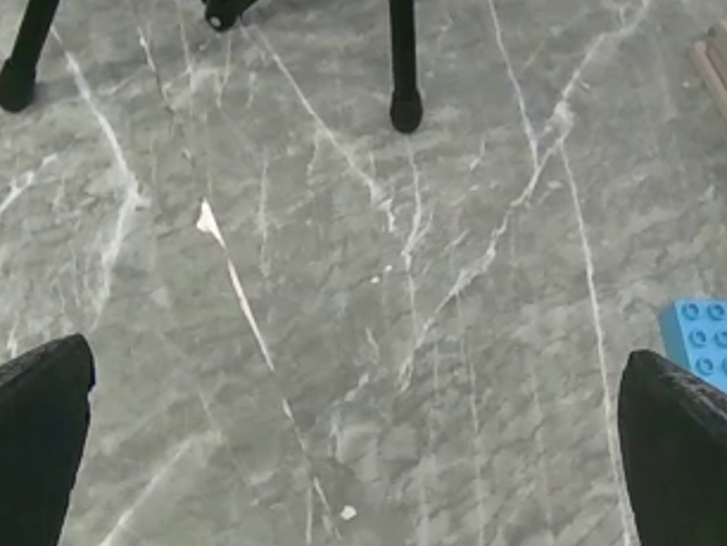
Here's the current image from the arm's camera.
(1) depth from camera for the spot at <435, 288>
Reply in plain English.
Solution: The spot at <435, 288> sits about 0.493 m away.
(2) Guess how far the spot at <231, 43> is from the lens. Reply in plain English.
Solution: It's 0.532 m away.
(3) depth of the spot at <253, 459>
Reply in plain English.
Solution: About 0.429 m.
